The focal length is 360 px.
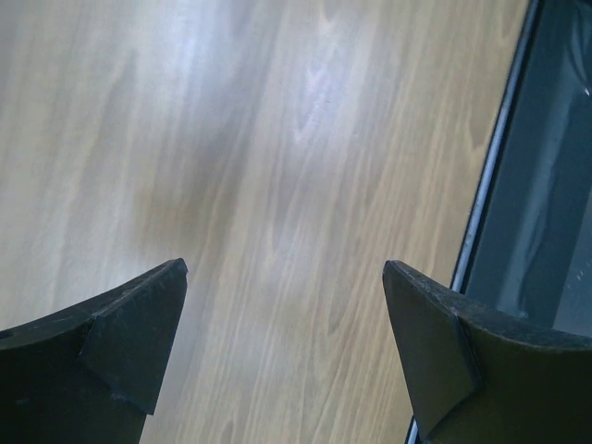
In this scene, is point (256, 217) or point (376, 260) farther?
point (376, 260)

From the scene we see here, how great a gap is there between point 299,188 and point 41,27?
0.203m

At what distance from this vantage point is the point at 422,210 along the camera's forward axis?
331mm

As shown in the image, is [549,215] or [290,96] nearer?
[290,96]

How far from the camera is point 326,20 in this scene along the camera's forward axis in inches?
11.24

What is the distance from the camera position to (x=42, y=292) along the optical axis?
0.813ft

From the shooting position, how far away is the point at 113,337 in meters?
0.093

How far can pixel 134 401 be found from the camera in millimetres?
105

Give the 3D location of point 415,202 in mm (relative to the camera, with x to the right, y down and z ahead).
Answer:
(106, -23, 328)

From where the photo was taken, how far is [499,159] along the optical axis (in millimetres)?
353

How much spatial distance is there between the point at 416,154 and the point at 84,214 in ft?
0.888

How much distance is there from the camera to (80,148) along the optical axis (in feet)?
0.805

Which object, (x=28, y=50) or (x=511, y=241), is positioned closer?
(x=28, y=50)

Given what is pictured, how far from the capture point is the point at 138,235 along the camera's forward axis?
0.262 meters

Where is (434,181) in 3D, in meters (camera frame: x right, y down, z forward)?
(0.125, -0.042, 0.332)

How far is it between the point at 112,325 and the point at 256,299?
0.671 ft

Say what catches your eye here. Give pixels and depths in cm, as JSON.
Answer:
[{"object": "black strip", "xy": [546, 185], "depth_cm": 36.9}]

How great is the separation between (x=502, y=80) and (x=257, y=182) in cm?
25.7
